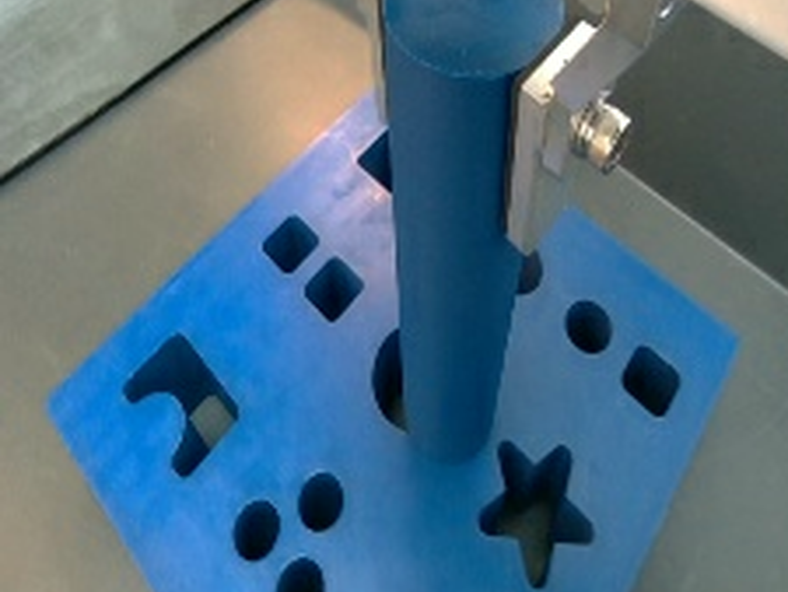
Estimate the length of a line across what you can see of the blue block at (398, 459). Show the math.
True size ≈ 24.0 cm
Endpoints: (135, 315), (629, 587)
Apparent size = √((629 - 135)² + (587 - 315)²) = 564 px
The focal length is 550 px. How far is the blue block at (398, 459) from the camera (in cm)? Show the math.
Distance = focal length × true size / apparent size = 550 × 24.0 / 564 = 23.4 cm
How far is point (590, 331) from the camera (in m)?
0.281
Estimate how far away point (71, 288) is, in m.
0.332
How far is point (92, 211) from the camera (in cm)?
35.9
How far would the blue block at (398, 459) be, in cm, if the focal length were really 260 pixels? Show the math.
Distance = focal length × true size / apparent size = 260 × 24.0 / 564 = 11.1 cm
